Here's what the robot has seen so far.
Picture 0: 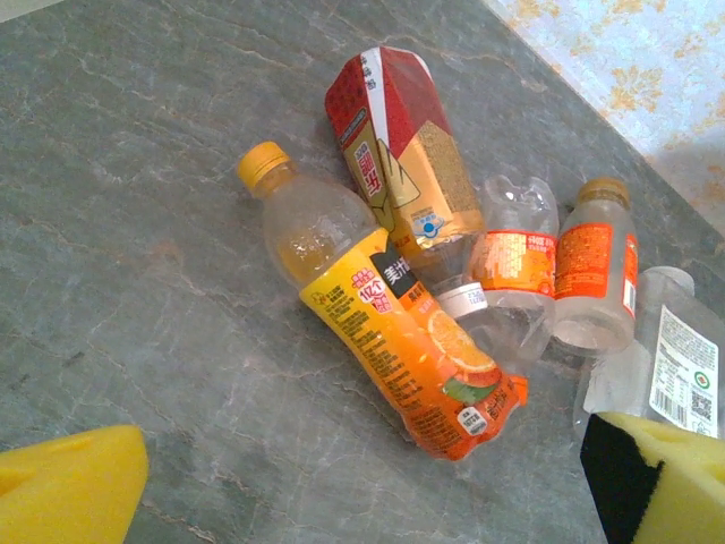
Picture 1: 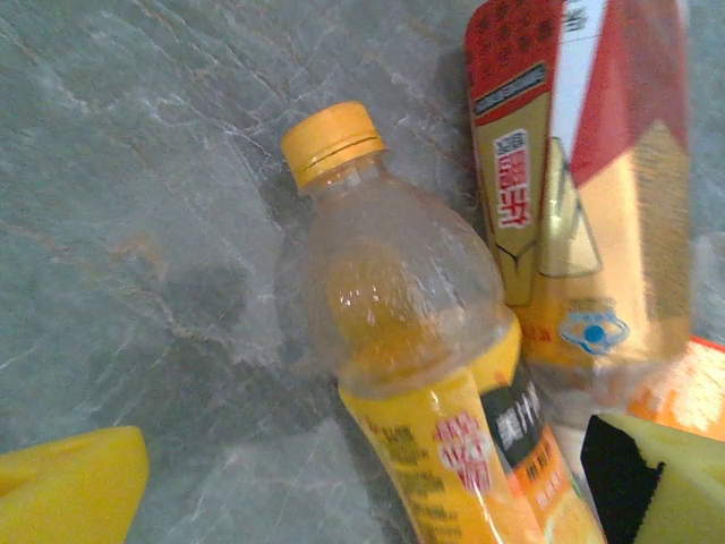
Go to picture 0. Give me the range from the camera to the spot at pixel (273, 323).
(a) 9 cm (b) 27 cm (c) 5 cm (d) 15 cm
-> b
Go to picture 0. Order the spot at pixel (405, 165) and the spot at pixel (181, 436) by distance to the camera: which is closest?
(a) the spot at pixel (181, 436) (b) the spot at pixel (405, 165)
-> a
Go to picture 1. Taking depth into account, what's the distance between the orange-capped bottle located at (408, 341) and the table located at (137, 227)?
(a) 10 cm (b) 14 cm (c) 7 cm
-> a
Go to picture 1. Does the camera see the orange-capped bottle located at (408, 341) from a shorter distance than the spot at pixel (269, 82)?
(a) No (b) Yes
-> b
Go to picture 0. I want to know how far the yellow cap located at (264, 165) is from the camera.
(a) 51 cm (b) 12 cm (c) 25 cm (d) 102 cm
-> c
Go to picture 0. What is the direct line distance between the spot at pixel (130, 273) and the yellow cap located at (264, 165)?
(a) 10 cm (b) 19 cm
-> a
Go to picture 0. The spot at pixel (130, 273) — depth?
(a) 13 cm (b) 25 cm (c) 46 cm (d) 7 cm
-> b
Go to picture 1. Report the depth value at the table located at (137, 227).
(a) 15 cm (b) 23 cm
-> a
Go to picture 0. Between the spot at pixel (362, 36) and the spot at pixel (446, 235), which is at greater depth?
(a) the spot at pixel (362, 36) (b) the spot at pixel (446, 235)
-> a
